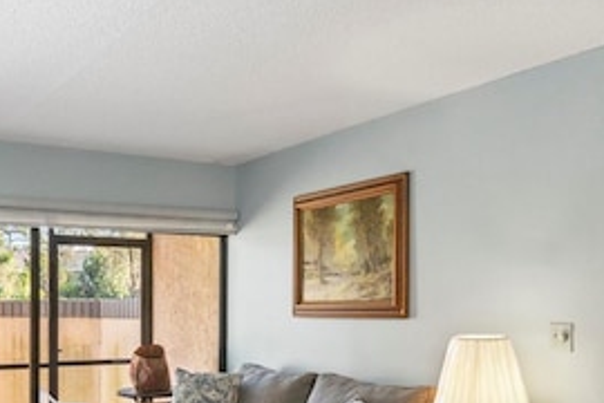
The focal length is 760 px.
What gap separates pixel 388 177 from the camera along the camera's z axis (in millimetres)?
4451

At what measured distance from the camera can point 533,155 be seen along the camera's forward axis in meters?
3.66

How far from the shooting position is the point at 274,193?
5.49m

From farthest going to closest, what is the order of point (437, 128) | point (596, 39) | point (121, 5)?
point (437, 128)
point (596, 39)
point (121, 5)

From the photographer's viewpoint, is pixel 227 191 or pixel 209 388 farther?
pixel 227 191

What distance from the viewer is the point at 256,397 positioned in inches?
184

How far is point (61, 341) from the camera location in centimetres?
543

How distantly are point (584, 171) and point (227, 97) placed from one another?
5.77 ft

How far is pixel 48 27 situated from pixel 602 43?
224 centimetres

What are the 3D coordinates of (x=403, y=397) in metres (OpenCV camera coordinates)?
(0.51, 0.99, 3.80)

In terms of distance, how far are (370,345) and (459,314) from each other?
727 mm

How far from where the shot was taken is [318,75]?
3.73 metres

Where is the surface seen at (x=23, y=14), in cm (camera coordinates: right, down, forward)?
(-104, -69, 287)

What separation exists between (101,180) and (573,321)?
11.0 ft

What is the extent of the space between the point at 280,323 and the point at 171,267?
1218mm

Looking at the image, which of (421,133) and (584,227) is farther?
(421,133)

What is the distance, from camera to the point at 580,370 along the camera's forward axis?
331 cm

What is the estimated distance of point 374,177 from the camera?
15.0ft

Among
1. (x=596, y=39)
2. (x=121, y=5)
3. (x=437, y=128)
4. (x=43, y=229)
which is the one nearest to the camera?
(x=121, y=5)

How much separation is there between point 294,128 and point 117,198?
1.46 meters

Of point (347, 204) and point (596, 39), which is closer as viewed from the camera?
point (596, 39)

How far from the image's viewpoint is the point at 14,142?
5.03m

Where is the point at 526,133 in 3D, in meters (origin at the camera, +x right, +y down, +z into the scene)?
(1.02, -0.29, 3.70)
